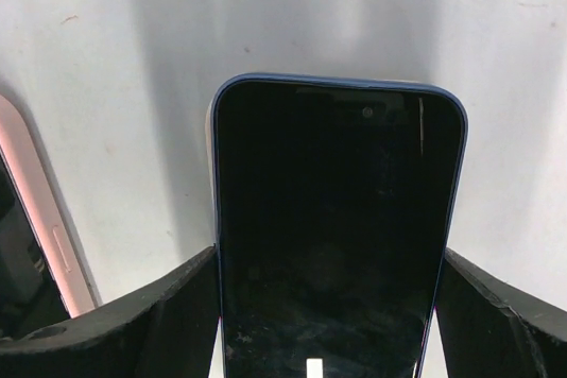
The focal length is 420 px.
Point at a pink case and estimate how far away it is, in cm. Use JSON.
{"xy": [7, 127], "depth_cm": 12.6}
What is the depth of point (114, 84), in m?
0.128
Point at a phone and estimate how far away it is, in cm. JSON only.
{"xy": [339, 170], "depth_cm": 12.1}
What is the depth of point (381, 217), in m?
0.127
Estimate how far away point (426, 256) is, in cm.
13.3
